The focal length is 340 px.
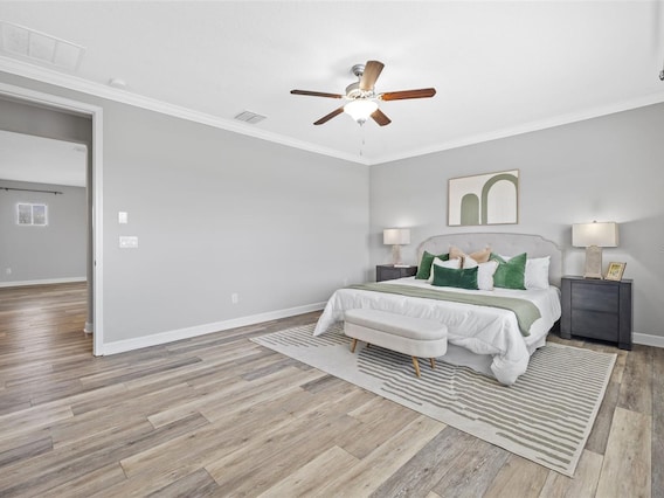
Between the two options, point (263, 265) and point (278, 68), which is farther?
point (263, 265)

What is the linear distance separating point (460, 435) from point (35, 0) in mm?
3916

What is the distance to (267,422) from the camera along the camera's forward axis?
221 centimetres

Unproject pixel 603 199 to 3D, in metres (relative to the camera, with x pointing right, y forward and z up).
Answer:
(3.23, 4.04, 0.59)

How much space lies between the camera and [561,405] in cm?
240

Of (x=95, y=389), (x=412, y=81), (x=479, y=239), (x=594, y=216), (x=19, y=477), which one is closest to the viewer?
(x=19, y=477)

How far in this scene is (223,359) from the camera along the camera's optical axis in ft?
11.0

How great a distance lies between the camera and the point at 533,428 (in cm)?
211

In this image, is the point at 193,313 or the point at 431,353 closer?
the point at 431,353

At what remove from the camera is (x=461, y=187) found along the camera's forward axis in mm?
5222

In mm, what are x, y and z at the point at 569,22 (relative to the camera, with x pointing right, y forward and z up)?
(1714, 2451, 1633)

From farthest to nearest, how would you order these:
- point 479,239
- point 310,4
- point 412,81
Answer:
point 479,239 > point 412,81 > point 310,4

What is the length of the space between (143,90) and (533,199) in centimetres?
492

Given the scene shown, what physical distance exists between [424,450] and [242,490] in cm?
100

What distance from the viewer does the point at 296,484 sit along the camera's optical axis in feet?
5.40

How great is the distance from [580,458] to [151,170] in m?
4.38

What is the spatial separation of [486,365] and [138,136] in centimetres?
420

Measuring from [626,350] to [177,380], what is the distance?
14.7 ft

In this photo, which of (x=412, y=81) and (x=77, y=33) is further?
(x=412, y=81)

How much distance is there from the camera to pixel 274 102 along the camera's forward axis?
3803 millimetres

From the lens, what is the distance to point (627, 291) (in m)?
3.56

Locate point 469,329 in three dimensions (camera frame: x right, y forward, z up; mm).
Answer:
(1207, 2979, -705)

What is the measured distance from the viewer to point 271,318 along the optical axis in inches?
194
